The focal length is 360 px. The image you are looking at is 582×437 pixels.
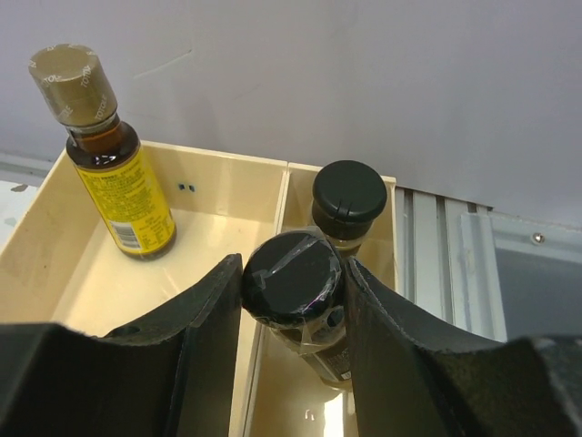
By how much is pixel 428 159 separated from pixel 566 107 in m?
0.095

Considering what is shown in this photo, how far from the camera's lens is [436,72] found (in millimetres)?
227

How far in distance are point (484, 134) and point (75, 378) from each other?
28.6 centimetres

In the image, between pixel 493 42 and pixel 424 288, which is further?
pixel 424 288

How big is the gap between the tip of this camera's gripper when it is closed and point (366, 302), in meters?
0.050

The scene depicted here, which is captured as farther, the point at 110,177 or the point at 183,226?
the point at 183,226

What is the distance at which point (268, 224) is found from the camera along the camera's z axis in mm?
299

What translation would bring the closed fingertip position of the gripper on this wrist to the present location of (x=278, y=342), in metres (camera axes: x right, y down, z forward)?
(-0.012, 0.064, 0.099)

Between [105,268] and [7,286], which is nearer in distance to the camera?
[7,286]

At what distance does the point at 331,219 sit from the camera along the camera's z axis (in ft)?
0.623

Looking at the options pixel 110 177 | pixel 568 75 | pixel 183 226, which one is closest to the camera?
pixel 110 177

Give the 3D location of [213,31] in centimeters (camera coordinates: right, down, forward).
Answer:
(-5.4, -12.2, 22.6)

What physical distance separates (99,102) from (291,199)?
0.135m

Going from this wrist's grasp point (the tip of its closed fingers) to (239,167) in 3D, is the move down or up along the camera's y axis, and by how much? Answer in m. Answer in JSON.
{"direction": "up", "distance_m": 0.057}

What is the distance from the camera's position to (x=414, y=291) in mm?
280

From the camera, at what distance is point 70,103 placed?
0.155 meters

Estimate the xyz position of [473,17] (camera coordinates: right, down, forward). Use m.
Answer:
(0.097, -0.115, 0.197)

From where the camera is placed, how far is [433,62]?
0.726 feet

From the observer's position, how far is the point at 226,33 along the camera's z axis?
0.225 meters

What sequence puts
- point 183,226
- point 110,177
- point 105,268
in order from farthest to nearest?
1. point 183,226
2. point 105,268
3. point 110,177

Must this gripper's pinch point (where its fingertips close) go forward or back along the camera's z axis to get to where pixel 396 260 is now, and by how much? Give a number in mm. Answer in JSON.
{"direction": "forward", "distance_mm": 62}

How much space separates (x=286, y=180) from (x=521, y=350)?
205 millimetres

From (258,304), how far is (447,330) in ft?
0.229

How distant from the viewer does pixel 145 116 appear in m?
0.297

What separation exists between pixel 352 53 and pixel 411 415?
0.700 ft

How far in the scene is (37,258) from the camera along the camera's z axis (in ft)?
0.719

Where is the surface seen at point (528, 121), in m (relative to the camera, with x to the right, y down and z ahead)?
(0.160, -0.071, 0.246)
